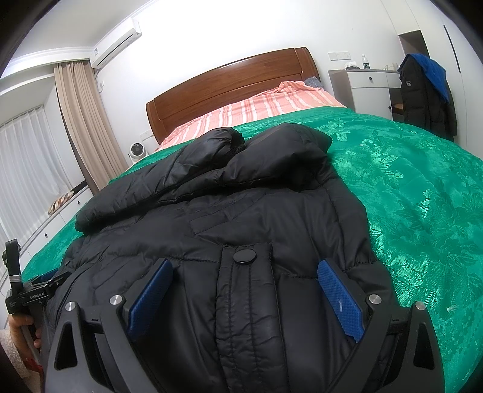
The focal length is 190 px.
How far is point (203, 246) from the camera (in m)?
0.132
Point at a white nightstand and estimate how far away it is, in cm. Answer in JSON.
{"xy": [371, 88], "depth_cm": 109.2}
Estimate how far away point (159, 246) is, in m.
0.140
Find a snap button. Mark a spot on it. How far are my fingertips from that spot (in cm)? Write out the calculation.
Where the fingertips would meet: at (246, 257), depth ≈ 12.9 cm
Snap button: at (244, 257), depth ≈ 11.2 cm
Ahead = object depth - fingertip depth = 11.2 - 12.9 = -1.7 cm
Right of the fingertips ≈ -0.1 cm
Down from the fingertips ≈ -0.5 cm
Total distance = √(ahead² + right² + down²) = √((-1.7)² + (-0.1)² + (-0.5)²) = 1.8 cm
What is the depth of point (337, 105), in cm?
100.3
